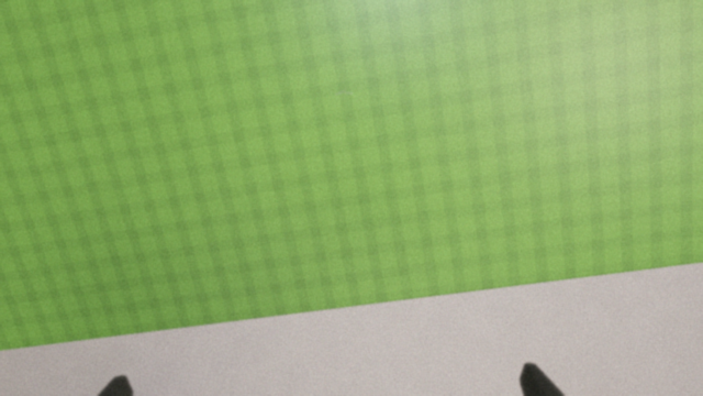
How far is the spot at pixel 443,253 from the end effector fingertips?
12.8 centimetres

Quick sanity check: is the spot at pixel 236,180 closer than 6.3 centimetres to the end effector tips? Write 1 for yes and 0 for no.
0

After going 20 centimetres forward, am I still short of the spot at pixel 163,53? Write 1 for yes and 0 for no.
0

